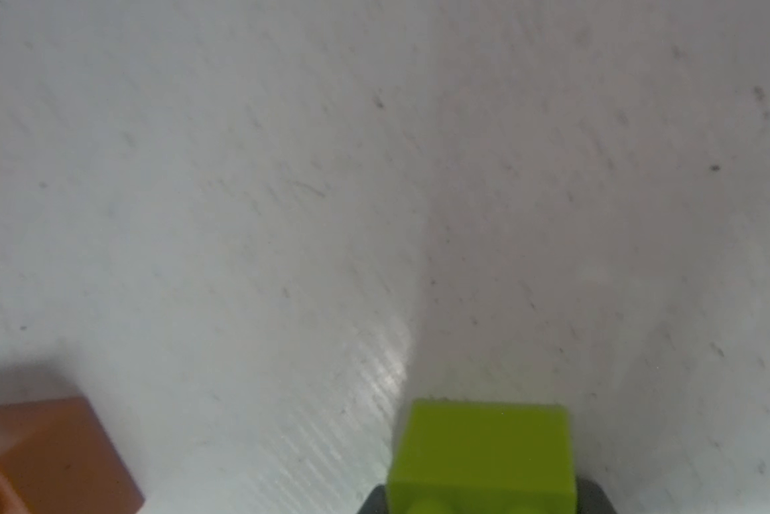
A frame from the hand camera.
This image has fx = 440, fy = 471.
how far sideways is the brown brick @ column 17, row 493 from the tool tip
In millimetres, please. No need to be exact.
Answer: 86 millimetres left.
Required end-effector translation to the lime green brick @ column 479, row 451 (millimetres)? No need to be exact.
Answer: 0 millimetres right / 24 millimetres up / 9 millimetres back.
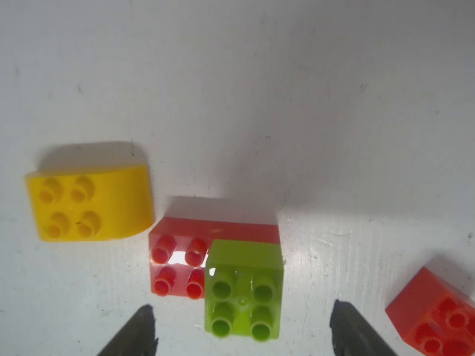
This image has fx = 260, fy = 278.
how far sideways is the long red brick @ column 179, row 263 from the tool tip
In millimetres, please. No need to be exact.
Answer: 26 millimetres left.
Required end-effector translation to the rounded yellow brick @ column 88, row 203 (millimetres)? No need to be exact.
Answer: 69 millimetres left / 16 millimetres up / 42 millimetres forward.
